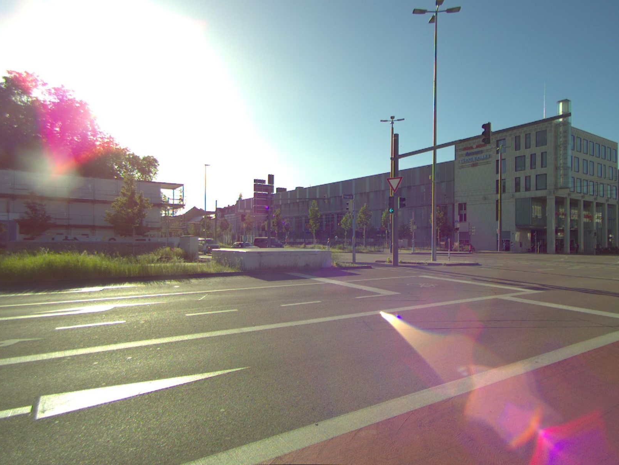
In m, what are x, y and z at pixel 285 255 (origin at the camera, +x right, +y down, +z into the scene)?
(-0.96, 0.88, 14.81)

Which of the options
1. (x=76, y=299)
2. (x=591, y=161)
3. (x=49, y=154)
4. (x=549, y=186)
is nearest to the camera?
(x=76, y=299)

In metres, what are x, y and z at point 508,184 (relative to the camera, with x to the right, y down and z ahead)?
(35.40, -8.16, 68.65)

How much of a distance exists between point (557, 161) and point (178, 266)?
68688mm

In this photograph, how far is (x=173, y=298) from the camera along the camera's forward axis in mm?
7824

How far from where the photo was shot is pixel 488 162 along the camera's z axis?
235 ft

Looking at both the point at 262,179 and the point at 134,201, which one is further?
the point at 262,179

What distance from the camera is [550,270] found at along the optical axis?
1626cm

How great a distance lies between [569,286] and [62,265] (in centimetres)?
1457

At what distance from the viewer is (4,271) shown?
33.1 ft

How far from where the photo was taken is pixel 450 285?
10.6 m

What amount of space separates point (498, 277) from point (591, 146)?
253ft

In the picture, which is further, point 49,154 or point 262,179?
point 49,154

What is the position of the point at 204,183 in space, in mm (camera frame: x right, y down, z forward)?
(-12538, -5562, 44951)

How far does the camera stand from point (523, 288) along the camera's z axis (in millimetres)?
10509

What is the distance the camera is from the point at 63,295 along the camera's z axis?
8.05 meters

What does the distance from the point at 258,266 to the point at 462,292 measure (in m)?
7.19

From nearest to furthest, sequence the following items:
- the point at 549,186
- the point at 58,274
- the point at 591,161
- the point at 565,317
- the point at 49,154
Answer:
1. the point at 565,317
2. the point at 58,274
3. the point at 49,154
4. the point at 549,186
5. the point at 591,161

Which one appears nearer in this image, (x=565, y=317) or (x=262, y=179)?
(x=565, y=317)

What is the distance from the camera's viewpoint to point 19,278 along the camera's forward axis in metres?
9.95

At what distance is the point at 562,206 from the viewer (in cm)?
6643

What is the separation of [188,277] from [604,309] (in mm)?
10163

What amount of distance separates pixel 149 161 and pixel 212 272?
59933 mm
